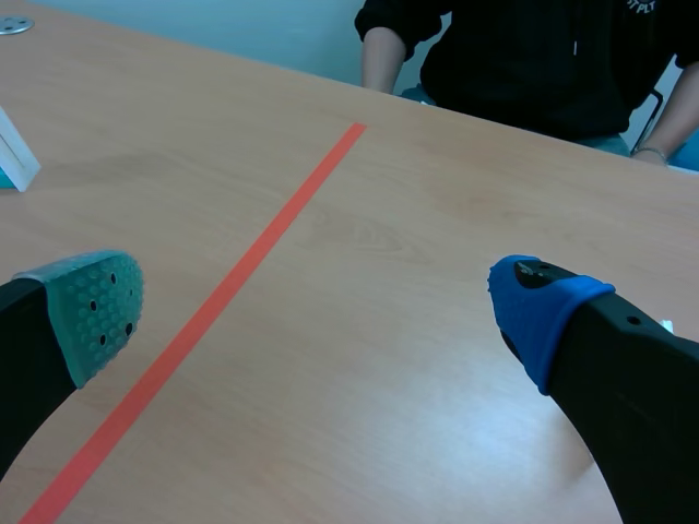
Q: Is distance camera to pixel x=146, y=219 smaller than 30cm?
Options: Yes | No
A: No
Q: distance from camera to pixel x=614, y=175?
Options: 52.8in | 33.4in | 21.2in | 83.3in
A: 21.2in
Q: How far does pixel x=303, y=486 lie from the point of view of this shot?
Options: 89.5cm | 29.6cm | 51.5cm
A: 29.6cm
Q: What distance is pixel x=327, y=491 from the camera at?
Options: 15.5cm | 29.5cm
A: 29.5cm
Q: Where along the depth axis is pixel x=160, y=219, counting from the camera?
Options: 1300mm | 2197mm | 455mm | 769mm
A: 455mm
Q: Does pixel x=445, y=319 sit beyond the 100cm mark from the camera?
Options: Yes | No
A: No
